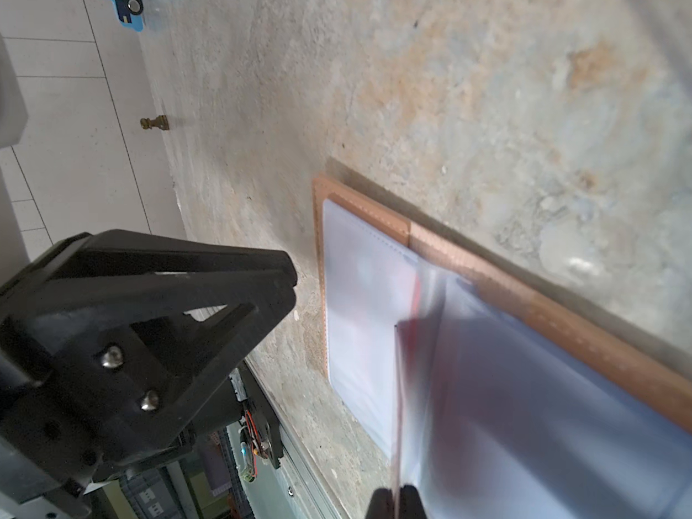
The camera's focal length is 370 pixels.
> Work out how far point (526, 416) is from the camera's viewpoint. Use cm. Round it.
About 9 centimeters from the camera.
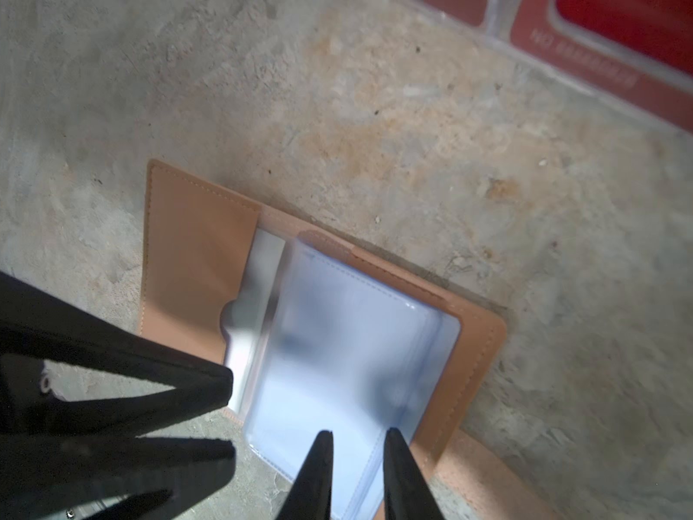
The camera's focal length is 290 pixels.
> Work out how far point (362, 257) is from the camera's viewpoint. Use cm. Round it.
About 11 centimeters from the camera.
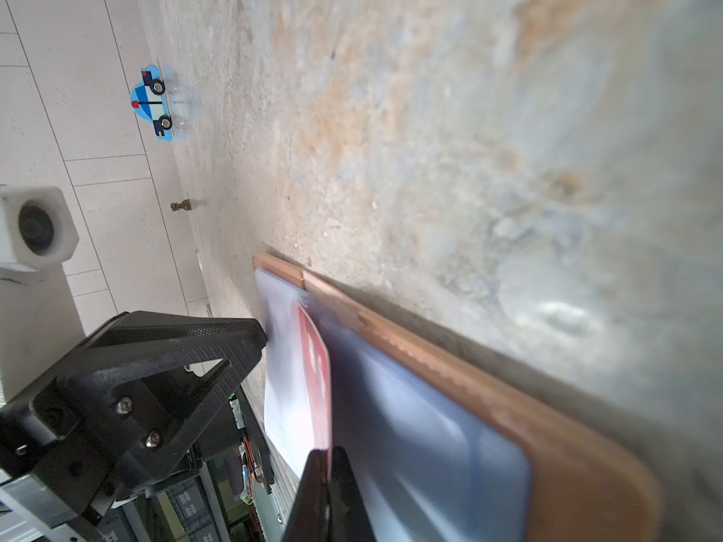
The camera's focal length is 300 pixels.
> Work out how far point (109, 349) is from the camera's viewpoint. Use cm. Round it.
About 12 centimeters from the camera.
